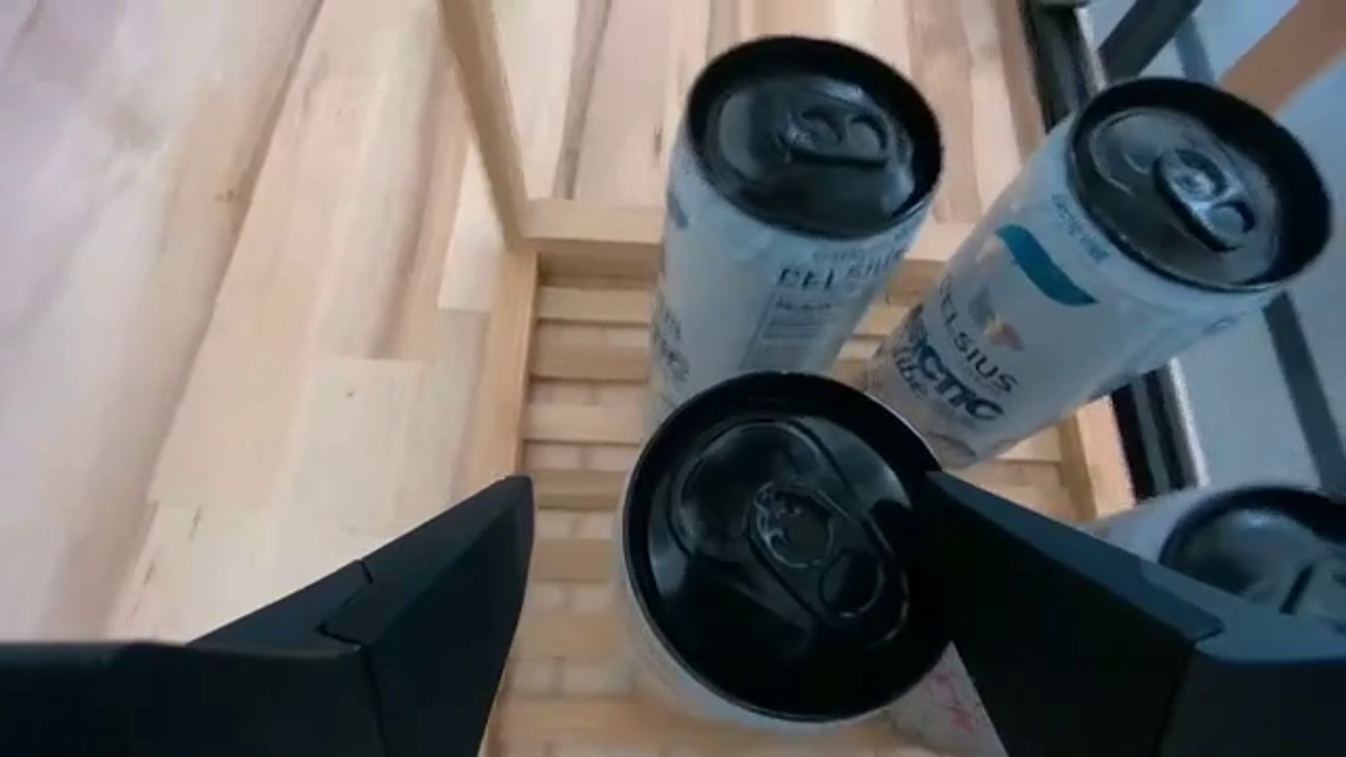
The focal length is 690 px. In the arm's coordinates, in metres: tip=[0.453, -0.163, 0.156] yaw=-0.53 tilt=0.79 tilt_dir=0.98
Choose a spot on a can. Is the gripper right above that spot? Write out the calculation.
Can: pixel (779, 612)
Going straight down, the gripper lands at: (730, 503)
Error right in the image ≈ 0.007 m
Error up in the image ≈ -0.017 m
Image right, in the arm's axes = (cos(yaw), sin(yaw)) = (cos(-0.53), sin(-0.53)) = (0.863, -0.506)
Image up, in the arm's axes = (-sin(yaw), cos(yaw)) = (0.506, 0.863)
Move = error right × image right + error up × image up = 0.007 × (0.863, -0.506) + (-0.017) × (0.506, 0.863) = (-0.003, -0.018) m
Target = tip + move = (0.453, -0.163) + (-0.003, -0.018) = (0.450, -0.181) m
Length of the move = √((-0.003)² + (-0.018)²) = 0.018 m
Lined up (within 0.02 m)? 0.018 < 0.02, so yes
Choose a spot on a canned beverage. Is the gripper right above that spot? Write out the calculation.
Canned beverage: pixel (1157, 223)
Going straight down, the gripper lands at: (730, 503)
Error right in the image ≈ 0.090 m
Error up in the image ≈ 0.060 m
Image right, in the arm's axes = (cos(yaw), sin(yaw)) = (cos(-0.53), sin(-0.53)) = (0.863, -0.506)
Image up, in the arm's axes = (-sin(yaw), cos(yaw)) = (0.506, 0.863)
Move = error right × image right + error up × image up = 0.090 × (0.863, -0.506) + 0.060 × (0.506, 0.863) = (0.108, 0.006) m
Target = tip + move = (0.453, -0.163) + (0.108, 0.006) = (0.561, -0.157) m
Length of the move = √(0.108² + 0.006²) = 0.108 m
Lined up (within 0.02 m)? 0.108 ≥ 0.02, so no
